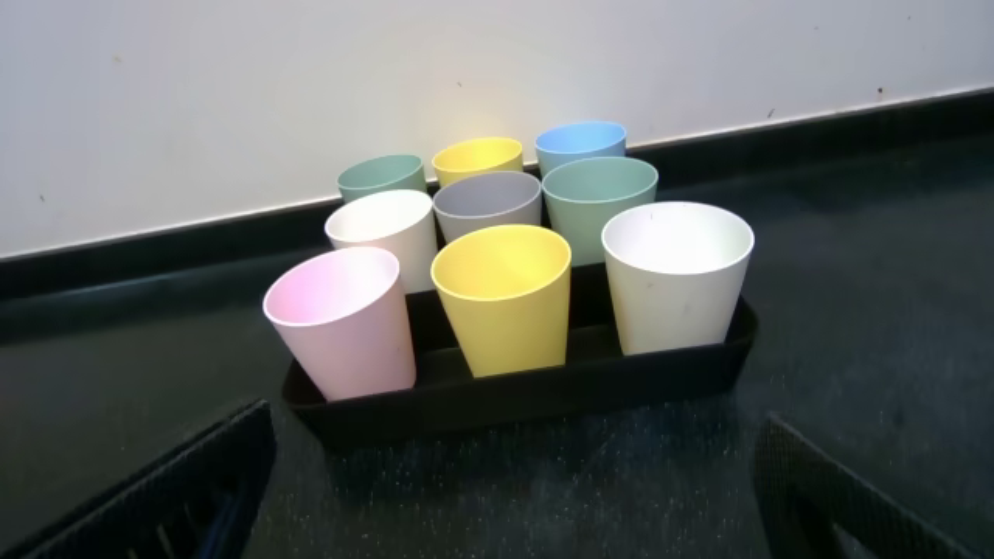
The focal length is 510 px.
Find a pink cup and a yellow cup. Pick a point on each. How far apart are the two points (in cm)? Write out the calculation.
Pink cup: pixel (353, 326), depth: about 26.1 cm
Yellow cup: pixel (502, 266), depth: about 31.7 cm
Offset across the image: about 8.6 cm
Depth offset = 31.7 - 26.1 = 5.6 cm
Straight-line distance = sqrt(offset across the image^2 + depth offset^2) = sqrt(8.6^2 + 5.6^2) = 10.3 cm
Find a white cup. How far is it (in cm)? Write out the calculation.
Position in the image: (677, 243)
Edge pixels: (673, 202), (692, 345)
Apparent span = sqrt((692 - 673)^2 + (345 - 202)^2) = 144 px
Actual span: about 8.5 cm
Depth = focal length * actual span / apparent span = 510 * 8.5 / 144 = 30.1 cm
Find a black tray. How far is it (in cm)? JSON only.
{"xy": [606, 381], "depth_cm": 27.6}
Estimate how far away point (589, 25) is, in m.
0.457
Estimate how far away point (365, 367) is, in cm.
27.8
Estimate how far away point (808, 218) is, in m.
0.435
